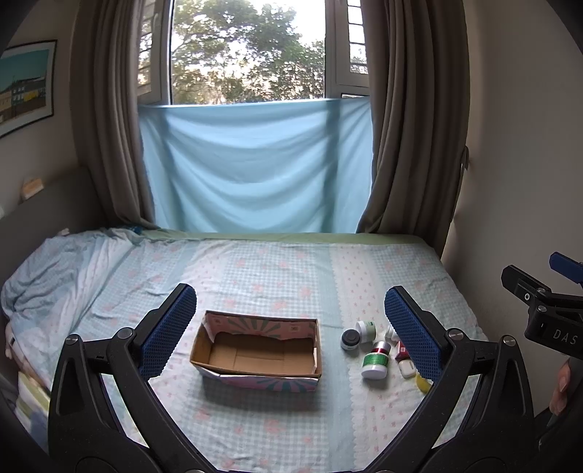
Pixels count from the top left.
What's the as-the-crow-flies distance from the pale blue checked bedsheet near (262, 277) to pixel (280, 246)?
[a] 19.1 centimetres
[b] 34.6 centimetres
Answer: a
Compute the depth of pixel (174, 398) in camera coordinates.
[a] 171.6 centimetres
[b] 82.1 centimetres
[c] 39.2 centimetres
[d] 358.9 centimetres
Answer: c
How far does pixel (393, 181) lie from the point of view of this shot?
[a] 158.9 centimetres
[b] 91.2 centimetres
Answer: b
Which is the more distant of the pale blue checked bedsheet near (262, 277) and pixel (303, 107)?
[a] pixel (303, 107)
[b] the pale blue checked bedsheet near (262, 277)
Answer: a
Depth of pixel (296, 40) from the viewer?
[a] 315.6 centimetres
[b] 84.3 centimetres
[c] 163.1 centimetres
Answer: b
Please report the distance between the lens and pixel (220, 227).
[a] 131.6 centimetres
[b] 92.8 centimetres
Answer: a
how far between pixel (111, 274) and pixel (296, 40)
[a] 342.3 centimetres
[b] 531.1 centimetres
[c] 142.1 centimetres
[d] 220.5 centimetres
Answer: c
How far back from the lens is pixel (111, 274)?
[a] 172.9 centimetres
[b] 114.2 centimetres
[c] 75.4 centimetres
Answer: c
